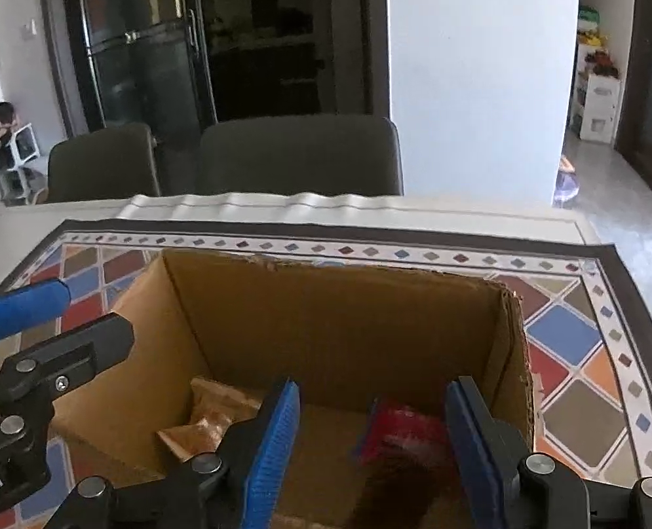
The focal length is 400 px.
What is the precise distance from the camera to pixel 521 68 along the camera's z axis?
1.060 m

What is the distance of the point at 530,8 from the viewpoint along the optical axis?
0.932m

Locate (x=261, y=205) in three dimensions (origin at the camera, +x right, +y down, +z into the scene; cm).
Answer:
(-10.4, -9.4, 63.8)

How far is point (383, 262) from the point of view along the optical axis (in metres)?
0.489

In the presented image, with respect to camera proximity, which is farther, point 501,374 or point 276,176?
point 276,176

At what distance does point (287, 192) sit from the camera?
0.685 m

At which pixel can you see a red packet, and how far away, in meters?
[405,429], 0.248 meters

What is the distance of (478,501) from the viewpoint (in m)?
0.073

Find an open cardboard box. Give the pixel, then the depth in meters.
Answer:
(339,311), 0.252 meters

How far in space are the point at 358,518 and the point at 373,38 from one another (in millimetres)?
1262

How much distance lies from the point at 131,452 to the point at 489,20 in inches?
51.84

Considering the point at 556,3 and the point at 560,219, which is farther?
the point at 556,3

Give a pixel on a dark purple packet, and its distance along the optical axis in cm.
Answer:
[400,489], 25.3 cm

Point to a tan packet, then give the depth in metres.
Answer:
(210,416), 0.275 metres

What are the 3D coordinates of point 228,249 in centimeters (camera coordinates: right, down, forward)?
(-13.5, -2.2, 54.9)

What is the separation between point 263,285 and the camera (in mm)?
259

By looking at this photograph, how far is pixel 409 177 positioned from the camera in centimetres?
140.1

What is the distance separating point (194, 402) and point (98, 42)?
1.896 meters

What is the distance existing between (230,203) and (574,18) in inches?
45.28

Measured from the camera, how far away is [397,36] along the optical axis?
1.106 metres

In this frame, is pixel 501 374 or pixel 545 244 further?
pixel 545 244
